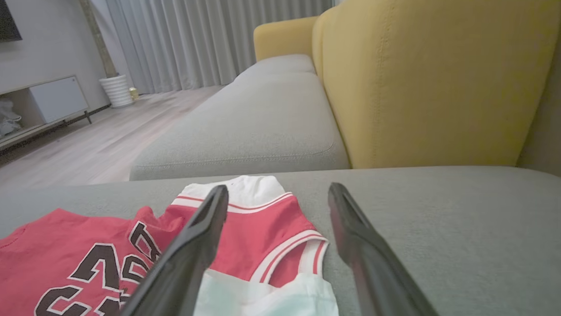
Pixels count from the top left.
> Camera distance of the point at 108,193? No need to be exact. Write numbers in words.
forty-two centimetres
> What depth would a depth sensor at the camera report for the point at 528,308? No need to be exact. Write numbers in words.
eighteen centimetres
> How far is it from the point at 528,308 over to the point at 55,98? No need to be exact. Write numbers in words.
three hundred nine centimetres
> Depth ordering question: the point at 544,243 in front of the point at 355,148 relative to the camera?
yes
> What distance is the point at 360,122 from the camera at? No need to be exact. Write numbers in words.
fifty-three centimetres
